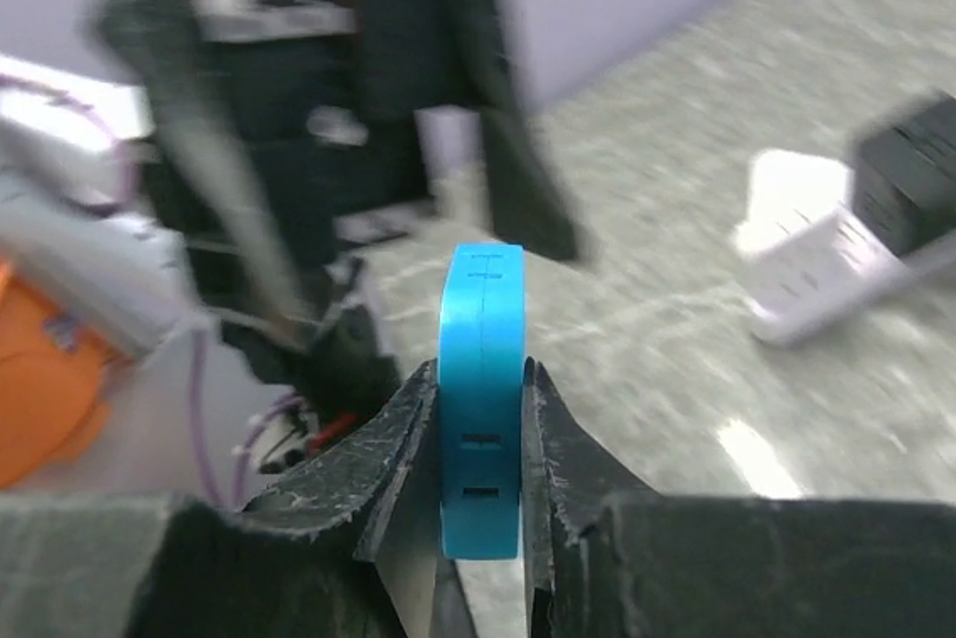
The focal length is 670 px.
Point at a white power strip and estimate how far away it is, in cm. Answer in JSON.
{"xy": [818, 265], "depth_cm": 40.0}
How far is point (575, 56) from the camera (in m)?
0.78
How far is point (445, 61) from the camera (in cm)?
25.8
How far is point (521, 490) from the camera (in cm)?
7.9
